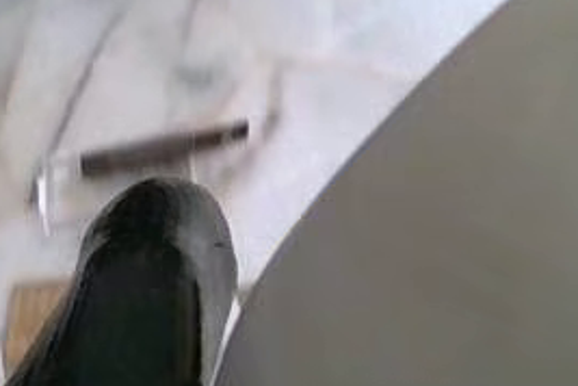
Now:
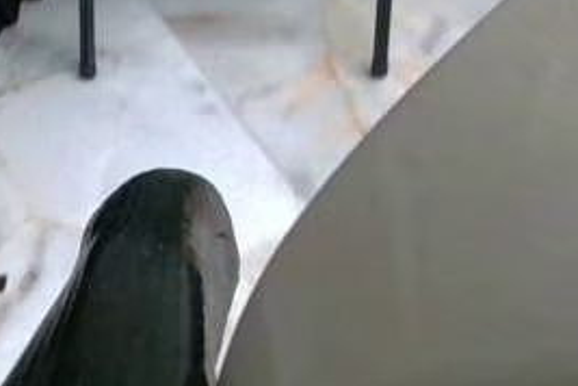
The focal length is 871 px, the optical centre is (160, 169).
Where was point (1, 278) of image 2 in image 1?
[241, 125]
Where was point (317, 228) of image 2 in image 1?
moved
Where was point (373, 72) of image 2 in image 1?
out of view
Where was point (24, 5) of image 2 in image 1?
out of view
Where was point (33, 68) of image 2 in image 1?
out of view
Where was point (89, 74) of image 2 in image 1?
out of view
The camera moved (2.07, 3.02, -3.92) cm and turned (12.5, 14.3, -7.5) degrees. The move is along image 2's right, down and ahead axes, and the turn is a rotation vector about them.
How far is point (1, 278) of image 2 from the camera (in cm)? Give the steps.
Same point in image 1: (241, 125)
Lens distortion: small
With the camera's turn undone = (241, 125) rotated by (-12.5, -14.3, 7.5) degrees = (14, 314)
Disparity in y = 314 − 278 = 36 px
Pixels from centre = 314 − 169 = 145 px
Depth = (focal length × move down − pixels from centre × move ahead) ÷ disparity = (871 × 3.02 − 145 × (-3.92)) ÷ 36 = (2630.42 − (-568.4)) ÷ 36 = 3198.82 ÷ 36 = 88.9 cm
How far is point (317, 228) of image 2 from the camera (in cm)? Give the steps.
Same point in image 1: it moved, so can't triangulate
Estimated depth ≈ 6.3 cm
